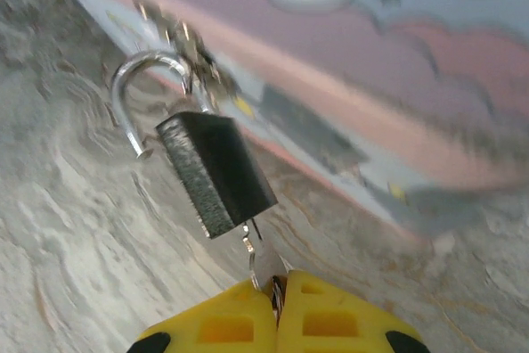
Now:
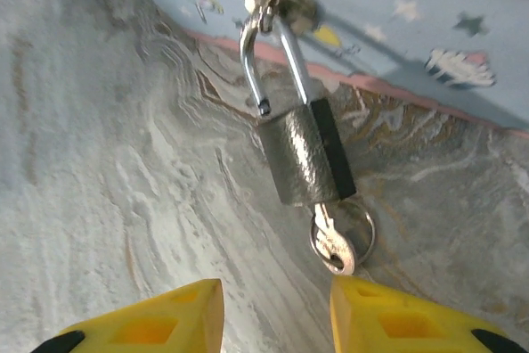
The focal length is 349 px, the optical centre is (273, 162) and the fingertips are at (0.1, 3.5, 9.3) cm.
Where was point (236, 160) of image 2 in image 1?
[153, 181]
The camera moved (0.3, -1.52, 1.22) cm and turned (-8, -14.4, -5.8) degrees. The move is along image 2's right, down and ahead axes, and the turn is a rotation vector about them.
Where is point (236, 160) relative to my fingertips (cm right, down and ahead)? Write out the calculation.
In image 1: (153, 181)
Lens distortion: small
With the camera's turn undone = (153, 181) rotated by (8, 14.4, 5.8) degrees = (246, 125)
Shift in y = 125 - 160 = -35 px
Pixels from centre = 125 - 162 = -37 px
Depth = (focal length * move down - pixels from centre * move ahead) / shift = (349 * (-1.52) - (-37) * 1.22) / (-35) = (-530.48 - (-45.14)) / (-35) = -485.34 / (-35) = 13.9 cm
Right of the camera = (x - centre x) * depth / focal length = (236 - 273) * 13.9 / 349 = -1.5 cm
Down from the camera = (y - centre y) * depth / focal length = (160 - 162) * 13.9 / 349 = -0.1 cm
Offset = (right, down, depth) - fingertips = (-1.5, -0.1, 13.9) - (0.1, 3.5, 9.3) = (-1.6, -3.6, 4.6) cm
Is that point where the fingertips would close? no
